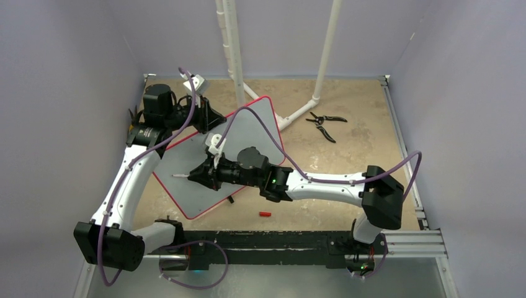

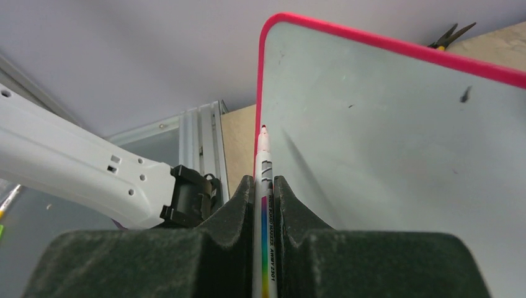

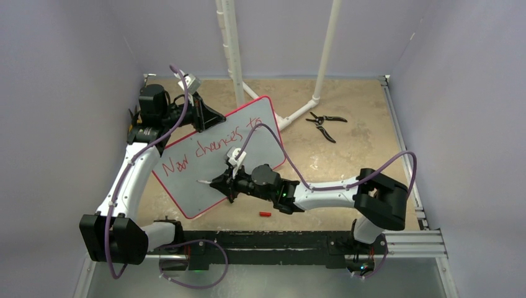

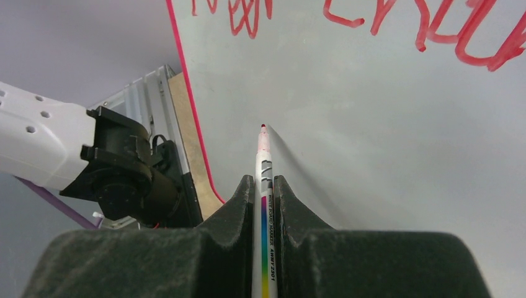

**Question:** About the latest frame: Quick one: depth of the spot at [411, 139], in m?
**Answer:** It's roughly 0.133m from the lens.

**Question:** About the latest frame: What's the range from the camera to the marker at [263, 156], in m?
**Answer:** About 0.161m.

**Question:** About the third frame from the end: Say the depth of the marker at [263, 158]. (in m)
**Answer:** I'd say 0.158m.

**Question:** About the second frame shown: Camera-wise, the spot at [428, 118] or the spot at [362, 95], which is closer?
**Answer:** It looks like the spot at [428, 118] is nearer.

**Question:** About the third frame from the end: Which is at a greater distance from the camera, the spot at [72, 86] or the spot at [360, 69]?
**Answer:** The spot at [72, 86] sits farther back.

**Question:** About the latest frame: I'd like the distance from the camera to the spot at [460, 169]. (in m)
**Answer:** I'd estimate 0.125m.

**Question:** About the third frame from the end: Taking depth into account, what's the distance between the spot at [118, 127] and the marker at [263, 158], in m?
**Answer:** Looks like 0.549m.

